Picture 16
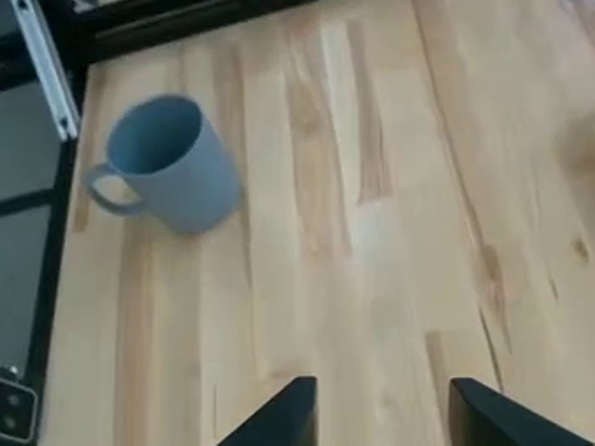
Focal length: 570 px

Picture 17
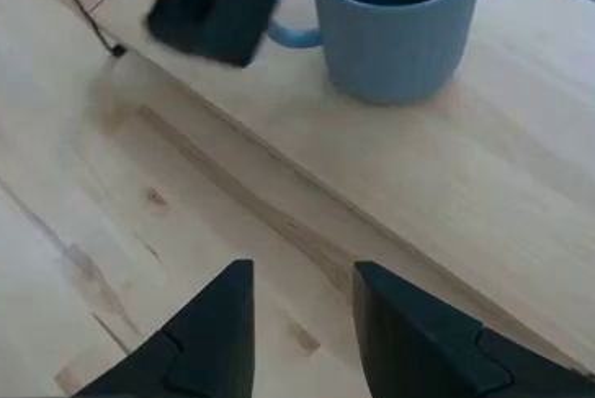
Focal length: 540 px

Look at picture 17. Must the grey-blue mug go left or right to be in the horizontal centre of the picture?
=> Left.
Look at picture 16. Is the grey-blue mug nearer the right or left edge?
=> Left.
